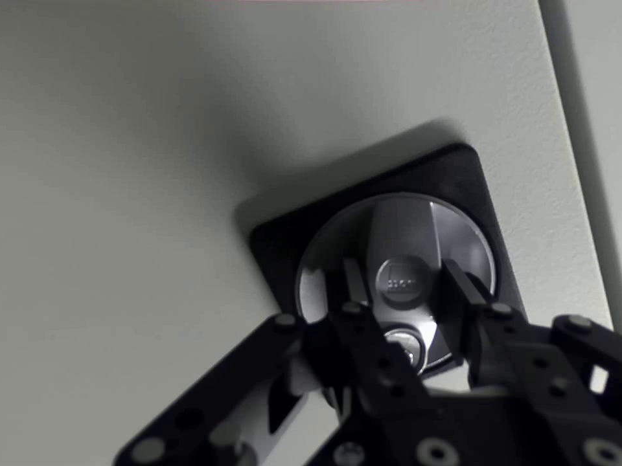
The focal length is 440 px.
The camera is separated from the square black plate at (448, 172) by 0.146 metres.
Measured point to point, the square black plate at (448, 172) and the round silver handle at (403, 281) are 0.040 metres apart.
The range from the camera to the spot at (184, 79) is 0.137 metres.
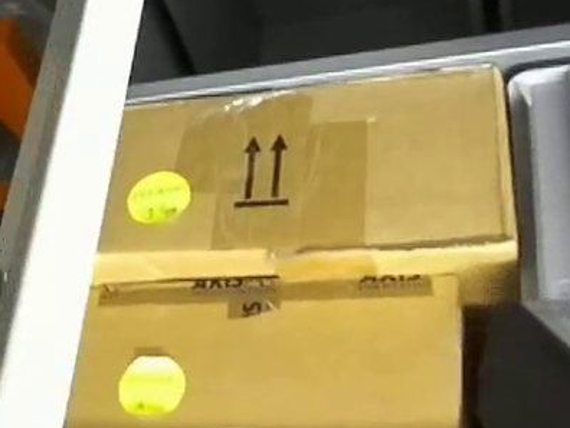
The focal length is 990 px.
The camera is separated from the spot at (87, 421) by 0.933 metres.
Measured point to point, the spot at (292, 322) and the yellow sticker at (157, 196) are 0.189 metres apart.
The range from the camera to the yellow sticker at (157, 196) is 1.011 metres.
